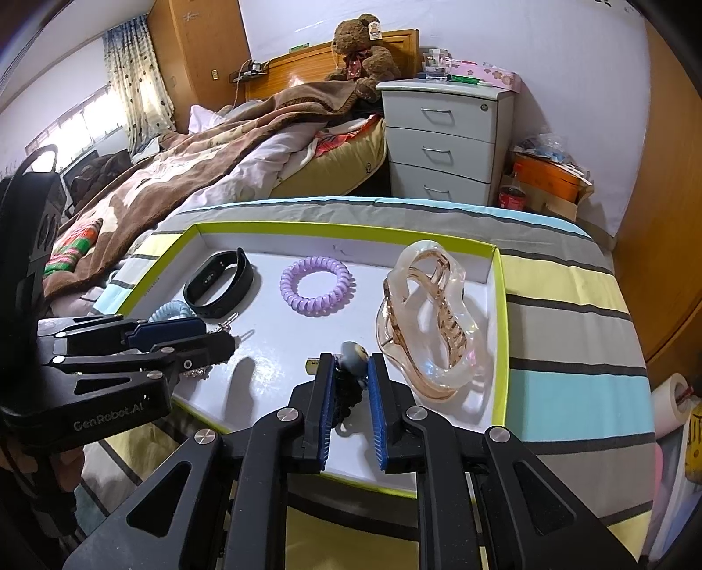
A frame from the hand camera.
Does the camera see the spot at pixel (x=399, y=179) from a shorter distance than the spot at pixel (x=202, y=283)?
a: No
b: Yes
a: No
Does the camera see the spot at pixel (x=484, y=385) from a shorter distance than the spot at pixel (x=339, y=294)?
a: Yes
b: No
a: Yes
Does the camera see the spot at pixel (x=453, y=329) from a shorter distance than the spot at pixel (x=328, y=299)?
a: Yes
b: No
a: Yes
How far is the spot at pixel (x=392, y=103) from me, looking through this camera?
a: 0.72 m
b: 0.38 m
a: 0.72 m
